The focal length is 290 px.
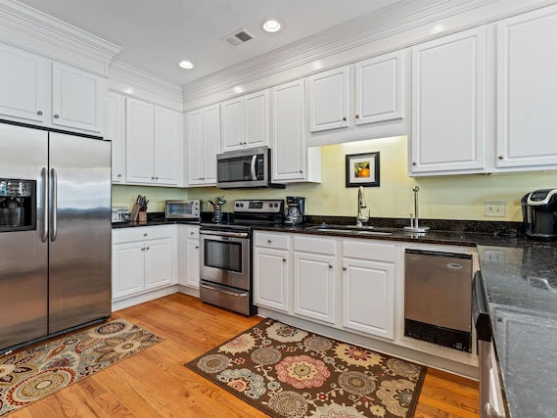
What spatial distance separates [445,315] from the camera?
6.42 ft

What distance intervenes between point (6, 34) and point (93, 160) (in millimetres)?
1133

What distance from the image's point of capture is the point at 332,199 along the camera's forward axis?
3.11 metres

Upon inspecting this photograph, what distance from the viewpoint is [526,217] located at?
6.48 ft

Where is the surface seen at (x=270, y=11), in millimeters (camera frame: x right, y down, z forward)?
(-66, -1665, 2426)

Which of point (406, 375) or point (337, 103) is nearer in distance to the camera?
point (406, 375)

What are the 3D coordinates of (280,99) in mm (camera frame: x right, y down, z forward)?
(21, -1164, 3062)

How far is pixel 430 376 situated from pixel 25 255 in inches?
125

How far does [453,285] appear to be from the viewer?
6.29ft

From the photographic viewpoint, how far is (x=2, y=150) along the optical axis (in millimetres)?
2154

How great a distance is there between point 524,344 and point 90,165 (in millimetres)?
3128

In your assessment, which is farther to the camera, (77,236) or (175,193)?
(175,193)

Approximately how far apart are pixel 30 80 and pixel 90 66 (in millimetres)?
575

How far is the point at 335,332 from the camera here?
8.30ft

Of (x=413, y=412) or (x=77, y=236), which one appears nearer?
(x=413, y=412)

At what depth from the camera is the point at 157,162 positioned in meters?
3.73

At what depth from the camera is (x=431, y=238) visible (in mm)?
2036

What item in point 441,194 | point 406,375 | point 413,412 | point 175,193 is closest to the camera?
point 413,412

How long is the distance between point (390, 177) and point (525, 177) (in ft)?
3.19

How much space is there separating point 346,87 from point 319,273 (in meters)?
1.69

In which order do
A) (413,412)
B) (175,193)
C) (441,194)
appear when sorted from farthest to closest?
(175,193) → (441,194) → (413,412)

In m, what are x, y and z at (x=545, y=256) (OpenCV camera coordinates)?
(1.25, 0.22, 1.36)

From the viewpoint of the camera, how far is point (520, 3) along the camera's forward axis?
1949mm
